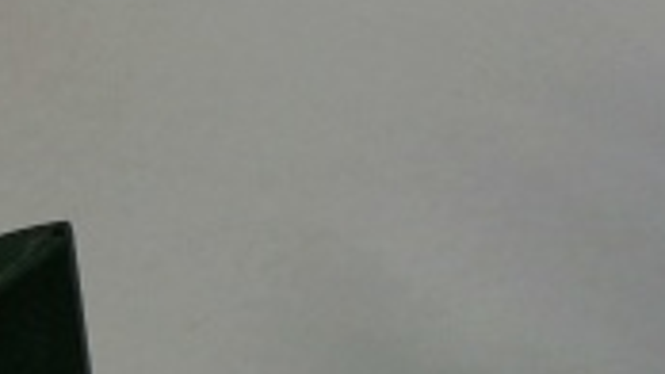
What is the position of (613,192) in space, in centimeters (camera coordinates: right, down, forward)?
(5.3, 0.1, 15.0)

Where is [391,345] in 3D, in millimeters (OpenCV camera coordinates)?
(11, 27, 142)

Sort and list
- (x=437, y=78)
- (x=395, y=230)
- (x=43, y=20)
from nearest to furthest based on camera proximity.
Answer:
(x=395, y=230) < (x=437, y=78) < (x=43, y=20)

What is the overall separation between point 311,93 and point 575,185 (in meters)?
0.063

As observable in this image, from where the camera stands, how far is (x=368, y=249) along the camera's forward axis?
15.5 cm

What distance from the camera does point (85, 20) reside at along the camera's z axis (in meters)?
0.219

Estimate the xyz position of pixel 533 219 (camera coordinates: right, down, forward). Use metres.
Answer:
(0.037, 0.006, 0.151)

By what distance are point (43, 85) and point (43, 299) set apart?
133mm

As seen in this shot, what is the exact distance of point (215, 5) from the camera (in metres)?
0.212

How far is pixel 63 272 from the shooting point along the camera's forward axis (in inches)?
3.47

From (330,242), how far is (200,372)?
1.30 inches

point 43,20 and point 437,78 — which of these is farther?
point 43,20

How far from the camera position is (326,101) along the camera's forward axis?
182mm

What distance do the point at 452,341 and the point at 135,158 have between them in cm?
8.3

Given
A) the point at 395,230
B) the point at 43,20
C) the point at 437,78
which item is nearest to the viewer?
the point at 395,230

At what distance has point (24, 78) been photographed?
210mm

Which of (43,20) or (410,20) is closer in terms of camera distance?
(410,20)

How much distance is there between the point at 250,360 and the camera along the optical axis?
0.480 feet

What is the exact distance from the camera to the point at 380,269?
15.2 cm

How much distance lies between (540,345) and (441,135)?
51mm

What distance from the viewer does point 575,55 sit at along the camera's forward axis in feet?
0.574

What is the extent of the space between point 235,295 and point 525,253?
54 mm
